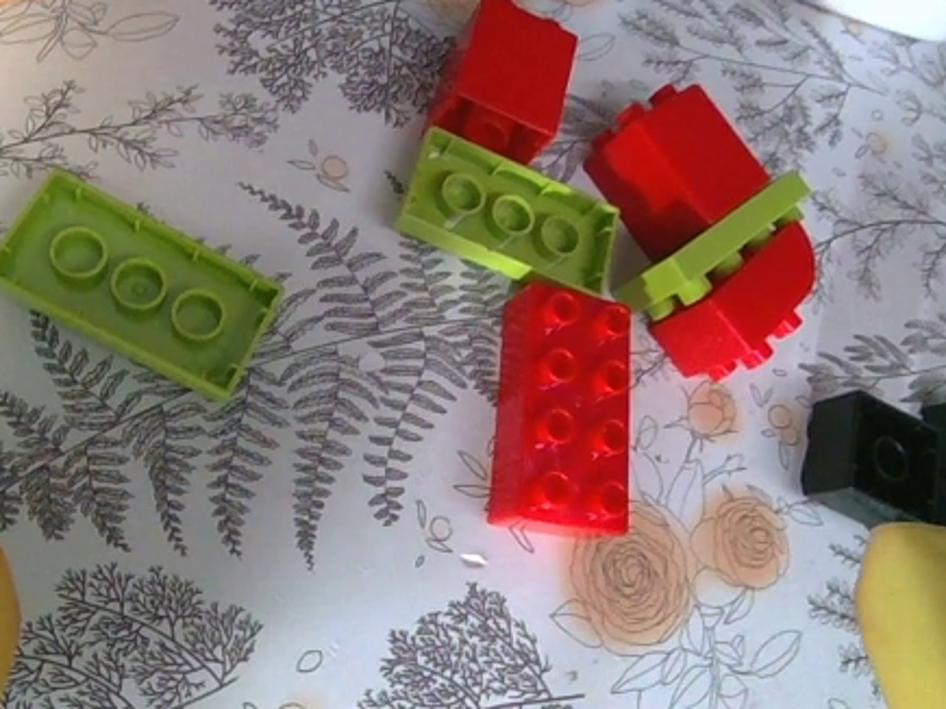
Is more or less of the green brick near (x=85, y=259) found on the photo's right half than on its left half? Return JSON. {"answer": "less"}
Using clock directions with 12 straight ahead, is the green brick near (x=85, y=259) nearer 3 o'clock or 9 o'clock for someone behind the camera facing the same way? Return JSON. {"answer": "9 o'clock"}
